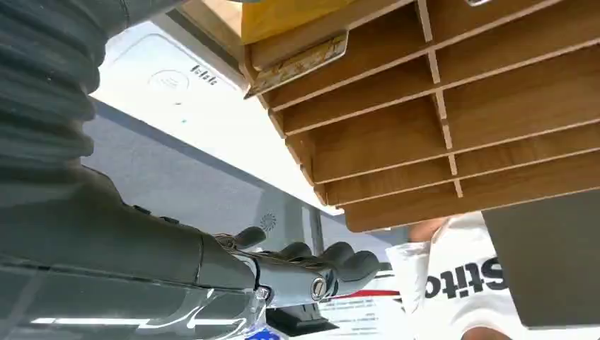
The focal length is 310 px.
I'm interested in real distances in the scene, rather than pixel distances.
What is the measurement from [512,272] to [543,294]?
28 millimetres

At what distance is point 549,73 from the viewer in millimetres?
203

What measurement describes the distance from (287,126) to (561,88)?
180 mm

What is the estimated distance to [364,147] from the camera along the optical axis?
23.5cm

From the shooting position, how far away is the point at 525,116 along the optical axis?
197mm

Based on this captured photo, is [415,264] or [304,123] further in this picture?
[415,264]

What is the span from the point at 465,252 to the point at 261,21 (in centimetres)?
90.4

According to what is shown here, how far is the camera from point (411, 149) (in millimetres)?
219

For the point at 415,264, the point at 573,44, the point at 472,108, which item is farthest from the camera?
the point at 415,264

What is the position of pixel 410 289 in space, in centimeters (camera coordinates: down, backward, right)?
(35.4, -92.0, 33.0)

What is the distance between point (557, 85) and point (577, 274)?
0.184m

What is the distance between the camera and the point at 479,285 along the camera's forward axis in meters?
0.854

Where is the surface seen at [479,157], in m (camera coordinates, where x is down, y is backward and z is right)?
(-0.010, -0.219, 0.129)

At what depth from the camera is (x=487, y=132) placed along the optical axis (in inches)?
7.98

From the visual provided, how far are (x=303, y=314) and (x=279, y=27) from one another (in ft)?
4.336

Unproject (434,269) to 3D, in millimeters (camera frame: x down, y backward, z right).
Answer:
(286, -895, 393)

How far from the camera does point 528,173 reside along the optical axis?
224 millimetres

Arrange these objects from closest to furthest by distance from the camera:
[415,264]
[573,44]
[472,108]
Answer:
[573,44]
[472,108]
[415,264]

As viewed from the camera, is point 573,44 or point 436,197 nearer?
point 573,44

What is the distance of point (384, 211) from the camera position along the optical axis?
0.857 ft

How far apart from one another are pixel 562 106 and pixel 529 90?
0.022 metres

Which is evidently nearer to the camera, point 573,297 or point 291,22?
point 291,22

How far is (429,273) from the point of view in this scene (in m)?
0.900
